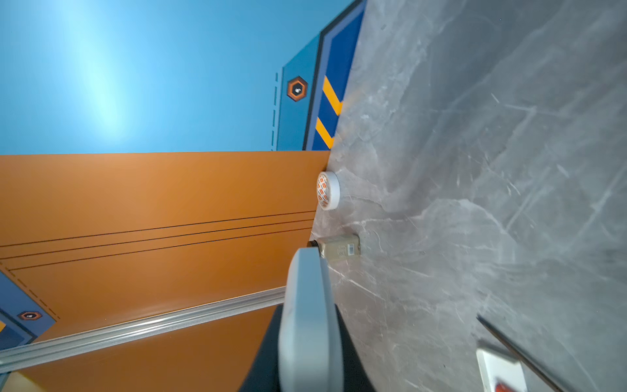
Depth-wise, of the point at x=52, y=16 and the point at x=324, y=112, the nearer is the point at x=52, y=16.
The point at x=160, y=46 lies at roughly 35 centimeters from the camera.
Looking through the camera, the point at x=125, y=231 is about 53 centimeters away.
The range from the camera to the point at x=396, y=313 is 37 centimeters.
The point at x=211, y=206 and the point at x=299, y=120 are 30 centimeters apart.
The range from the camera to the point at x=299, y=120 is 50 centimeters.
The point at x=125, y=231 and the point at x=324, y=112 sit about 55 centimeters from each other.
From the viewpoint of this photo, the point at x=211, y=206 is 57 centimeters away.
